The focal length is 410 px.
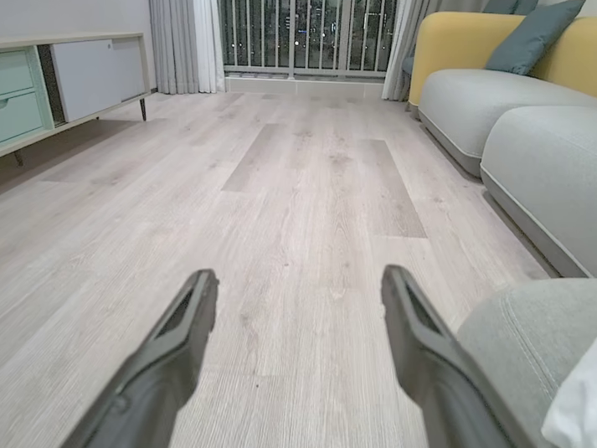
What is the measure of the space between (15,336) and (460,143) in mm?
1742

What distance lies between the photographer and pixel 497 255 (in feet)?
4.020

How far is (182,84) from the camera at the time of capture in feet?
11.897

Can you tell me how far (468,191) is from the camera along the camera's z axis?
170.7 cm

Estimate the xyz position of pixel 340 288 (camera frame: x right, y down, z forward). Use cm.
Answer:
(10.6, 16.4, 106.4)

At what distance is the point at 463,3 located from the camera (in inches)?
134.85

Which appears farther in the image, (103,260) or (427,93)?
(427,93)

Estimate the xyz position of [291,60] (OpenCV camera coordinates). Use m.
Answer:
(-0.063, -1.575, 3.983)

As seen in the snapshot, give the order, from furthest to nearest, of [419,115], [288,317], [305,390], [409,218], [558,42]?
[419,115], [558,42], [409,218], [288,317], [305,390]

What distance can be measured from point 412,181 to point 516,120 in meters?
0.488

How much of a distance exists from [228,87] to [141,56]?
4.991ft

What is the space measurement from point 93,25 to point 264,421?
8.680 feet

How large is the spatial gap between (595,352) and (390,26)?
13.364ft

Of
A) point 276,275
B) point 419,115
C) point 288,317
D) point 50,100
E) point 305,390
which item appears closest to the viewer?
point 305,390

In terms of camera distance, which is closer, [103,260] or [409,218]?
[103,260]

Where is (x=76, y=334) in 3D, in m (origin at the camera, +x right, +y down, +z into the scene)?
(-0.472, 0.236, 0.886)

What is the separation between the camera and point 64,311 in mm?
953

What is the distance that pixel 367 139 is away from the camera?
8.005ft

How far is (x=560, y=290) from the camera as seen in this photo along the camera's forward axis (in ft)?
1.414

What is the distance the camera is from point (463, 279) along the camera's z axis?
43.79 inches

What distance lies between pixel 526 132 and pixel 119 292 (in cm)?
128.4

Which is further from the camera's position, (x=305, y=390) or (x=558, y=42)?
(x=558, y=42)

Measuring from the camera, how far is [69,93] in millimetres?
1792
